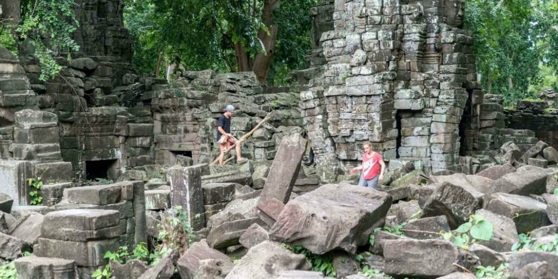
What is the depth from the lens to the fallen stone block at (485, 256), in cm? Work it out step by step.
Edge pixels: (469, 246), (504, 262)
True size parallel to the image plane ≈ 33.7 cm
Size in the image = sqrt((504 - 469)^2 + (262 - 246)^2) = 38 px
Focal length ≈ 780 px
Depth = focal length * true size / size in the image = 780 * 33.7 / 38 = 691.7 cm
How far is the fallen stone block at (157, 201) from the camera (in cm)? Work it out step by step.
Edge pixels: (144, 199), (170, 199)
True size parallel to the image plane ≈ 35.9 cm
Size in the image = 170 - 144 = 26 px
Depth = focal length * true size / size in the image = 780 * 35.9 / 26 = 1077.0 cm
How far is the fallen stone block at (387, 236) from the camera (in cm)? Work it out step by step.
Edge pixels: (377, 229), (409, 238)
True size parallel to the image plane ≈ 32.2 cm
Size in the image = sqrt((409 - 377)^2 + (238 - 229)^2) = 33 px
Depth = focal length * true size / size in the image = 780 * 32.2 / 33 = 761.1 cm
